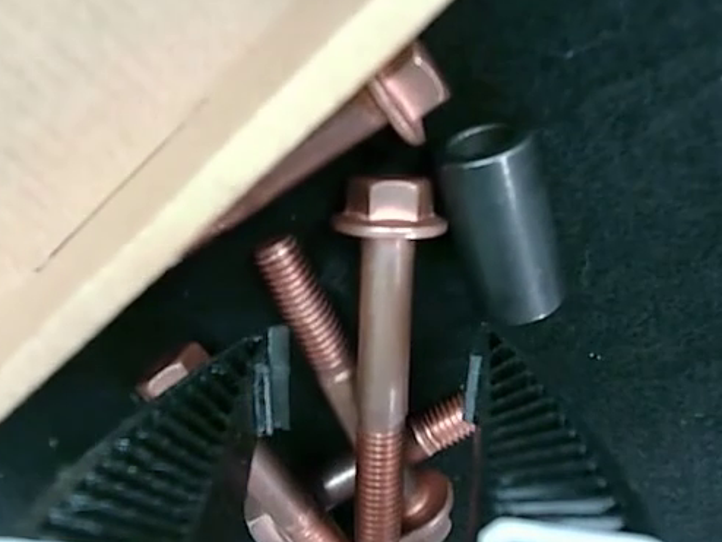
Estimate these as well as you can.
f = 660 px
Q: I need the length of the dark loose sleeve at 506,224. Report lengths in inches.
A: I'd guess 1.5 inches.
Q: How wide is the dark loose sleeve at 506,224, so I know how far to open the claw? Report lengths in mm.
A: It's about 18 millimeters across.
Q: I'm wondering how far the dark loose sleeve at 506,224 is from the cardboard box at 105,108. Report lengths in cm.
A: About 7.3 centimeters apart.
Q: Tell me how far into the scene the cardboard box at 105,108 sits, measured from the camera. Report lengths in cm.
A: Around 11.6 centimeters.
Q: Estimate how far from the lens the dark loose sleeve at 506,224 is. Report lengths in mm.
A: Somewhere near 119 millimeters.
